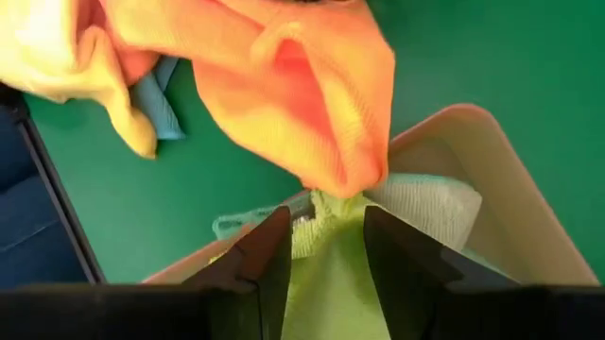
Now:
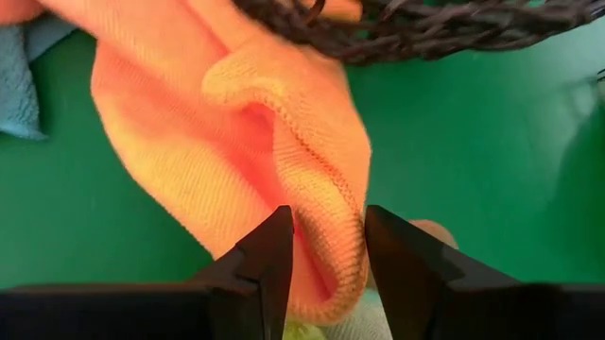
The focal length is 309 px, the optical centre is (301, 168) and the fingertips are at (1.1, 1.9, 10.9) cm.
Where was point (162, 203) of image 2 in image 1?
[253, 151]
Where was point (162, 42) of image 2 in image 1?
[226, 44]
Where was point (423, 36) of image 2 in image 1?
out of view
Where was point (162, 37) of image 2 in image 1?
[223, 39]
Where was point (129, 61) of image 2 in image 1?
[212, 67]
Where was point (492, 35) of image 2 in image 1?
out of view
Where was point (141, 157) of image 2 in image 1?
[239, 126]
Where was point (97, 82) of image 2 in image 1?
[201, 89]
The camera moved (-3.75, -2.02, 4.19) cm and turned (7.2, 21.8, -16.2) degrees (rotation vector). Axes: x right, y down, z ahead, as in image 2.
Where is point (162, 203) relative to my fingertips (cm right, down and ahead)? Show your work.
Match in image 1: (253, 151)
Lens distortion: small
Corrected for the turn = (253, 151) rotated by (-7.2, -21.8, 16.2) degrees = (122, 157)
Parallax in y = 157 - 203 = -46 px
Pixels from centre = 157 - 168 = -11 px
Depth = (focal length · move down - pixels from centre · move ahead) / parallax = (309 · (-2.02) - (-11) · 4.19) / (-46) = (-624.18 - (-46.09)) / (-46) = -578.09 / (-46) = 12.6 cm
Right of the camera = (x - centre x) · depth / focal length = (162 - 301) · 12.6 / 309 = -5.7 cm
Down from the camera = (y - centre y) · depth / focal length = (203 - 168) · 12.6 / 309 = 1.4 cm
From the fingertips = (right, down, depth) - fingertips = (-5.7, 1.4, 12.6) - (1.1, 1.9, 10.9) = (-6.8, -0.5, 1.7) cm
Between the fingers? no
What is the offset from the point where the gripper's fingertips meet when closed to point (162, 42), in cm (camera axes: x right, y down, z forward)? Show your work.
Match in image 1: (226, 44)
Lens distortion: small
Corrected for the turn = (226, 44) rotated by (-7.2, -21.8, 16.2) degrees = (131, 36)
Parallax in x = 131 - 162 = -31 px
Pixels from centre = 131 - 301 = -170 px
Depth = (focal length · move right - pixels from centre · move ahead) / parallax = (309 · (-3.75) - (-170) · 4.19) / (-31) = (-1158.75 - (-712.3)) / (-31) = -446.45 / (-31) = 14.4 cm
Right of the camera = (x - centre x) · depth / focal length = (162 - 301) · 14.4 / 309 = -6.5 cm
Down from the camera = (y - centre y) · depth / focal length = (42 - 168) · 14.4 / 309 = -5.9 cm
From the fingertips = (right, down, depth) - fingertips = (-6.5, -5.9, 14.4) - (1.1, 1.9, 10.9) = (-7.6, -7.8, 3.5) cm
Between the fingers? no
